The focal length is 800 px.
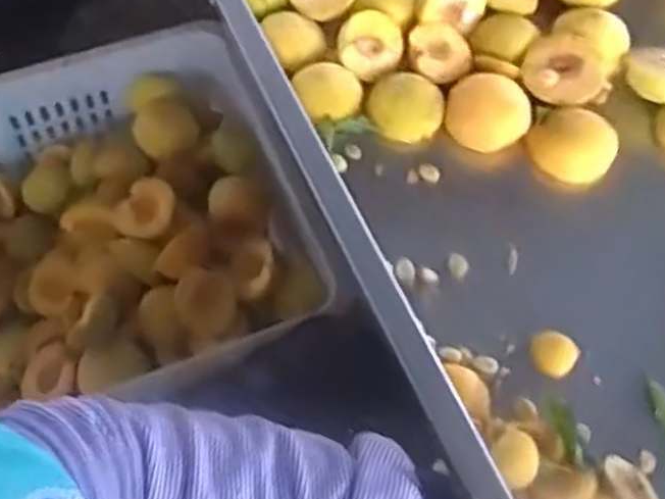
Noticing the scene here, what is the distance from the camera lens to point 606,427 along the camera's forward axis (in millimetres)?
624

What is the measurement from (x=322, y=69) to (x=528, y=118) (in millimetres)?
165

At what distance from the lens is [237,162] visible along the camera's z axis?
81.2 cm

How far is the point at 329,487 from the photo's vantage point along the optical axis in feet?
1.187

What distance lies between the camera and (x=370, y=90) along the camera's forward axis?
65.5 cm

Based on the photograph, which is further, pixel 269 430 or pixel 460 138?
pixel 460 138

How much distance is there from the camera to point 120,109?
880 mm

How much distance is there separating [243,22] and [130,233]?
0.840ft

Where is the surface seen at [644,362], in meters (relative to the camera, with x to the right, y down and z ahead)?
(0.221, 0.077, 0.637)

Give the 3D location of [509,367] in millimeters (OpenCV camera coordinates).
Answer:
(115, 76, 577)

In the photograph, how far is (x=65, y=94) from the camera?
0.840m

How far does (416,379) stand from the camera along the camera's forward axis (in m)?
0.516

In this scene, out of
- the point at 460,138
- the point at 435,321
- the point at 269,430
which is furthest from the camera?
the point at 460,138

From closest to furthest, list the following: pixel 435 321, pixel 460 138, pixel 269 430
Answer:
pixel 269 430
pixel 435 321
pixel 460 138

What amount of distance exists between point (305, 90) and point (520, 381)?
26.5 centimetres

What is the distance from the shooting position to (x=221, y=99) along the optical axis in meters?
0.927

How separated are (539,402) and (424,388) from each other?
95mm

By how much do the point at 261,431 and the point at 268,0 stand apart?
418 millimetres

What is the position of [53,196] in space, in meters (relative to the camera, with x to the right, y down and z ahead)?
(-0.321, -0.060, 0.879)

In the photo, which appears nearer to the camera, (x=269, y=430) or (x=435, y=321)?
(x=269, y=430)

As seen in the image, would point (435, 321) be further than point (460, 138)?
No

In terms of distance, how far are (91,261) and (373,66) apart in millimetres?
347

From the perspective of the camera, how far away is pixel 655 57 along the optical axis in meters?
0.689
